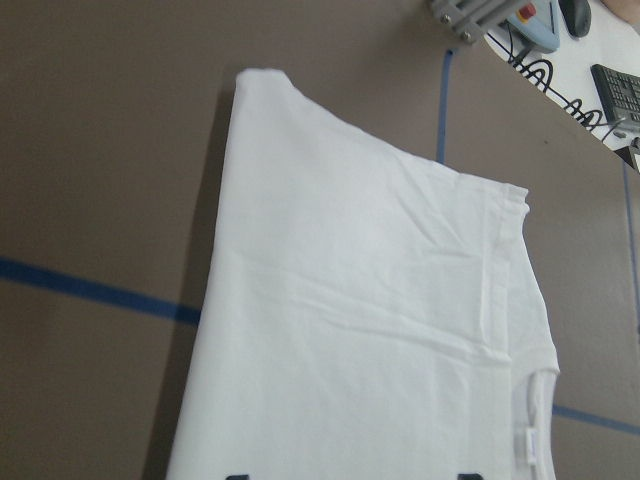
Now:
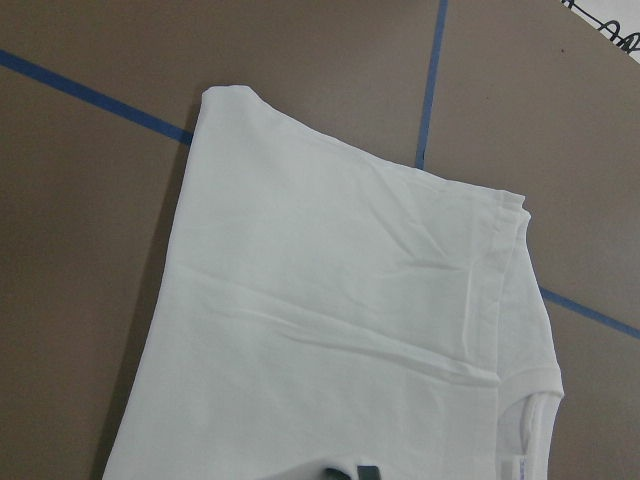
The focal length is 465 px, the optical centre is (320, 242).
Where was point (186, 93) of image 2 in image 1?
[187, 256]
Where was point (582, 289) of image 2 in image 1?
[580, 396]
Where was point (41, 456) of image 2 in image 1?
out of view
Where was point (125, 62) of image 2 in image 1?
[109, 228]
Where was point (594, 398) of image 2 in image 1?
out of view
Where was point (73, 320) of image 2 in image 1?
out of view
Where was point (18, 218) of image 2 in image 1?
out of view
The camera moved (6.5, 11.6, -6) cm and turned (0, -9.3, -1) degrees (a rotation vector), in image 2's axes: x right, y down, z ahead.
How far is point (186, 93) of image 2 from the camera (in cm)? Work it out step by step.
Match in image 1: (187, 256)
Lens distortion: small
With the camera's turn undone = (187, 256) rotated by (0, 9.3, 1) degrees = (265, 254)
Parallax in y = 254 - 93 = 161 px
Pixels from centre = 254 - 242 = 12 px
Depth = (focal length × move down - pixels from centre × move ahead) / parallax = (465 × 11.6 - 12 × (-6)) / 161 = (5394 - (-72)) / 161 = 5466 / 161 = 34.0 cm
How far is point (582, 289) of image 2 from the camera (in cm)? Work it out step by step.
Match in image 1: (580, 396)
Lens distortion: small
With the camera's turn undone = (580, 396) rotated by (0, 9.3, 1) degrees = (687, 419)
Parallax in y = 419 - 289 = 130 px
Pixels from centre = 419 - 242 = 177 px
Depth = (focal length × move down - pixels from centre × move ahead) / parallax = (465 × 11.6 - 177 × (-6)) / 130 = (5394 - (-1062)) / 130 = 6456 / 130 = 49.7 cm
